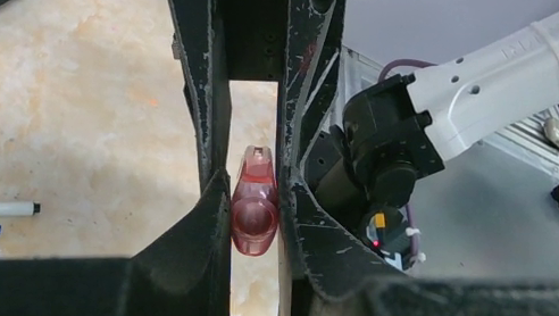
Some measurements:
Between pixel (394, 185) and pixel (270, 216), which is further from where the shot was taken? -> Pixel (394, 185).
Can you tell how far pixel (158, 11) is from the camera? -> 22.4 inches.
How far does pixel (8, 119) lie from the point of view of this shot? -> 15.2 inches.
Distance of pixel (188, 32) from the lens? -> 6.8 inches.
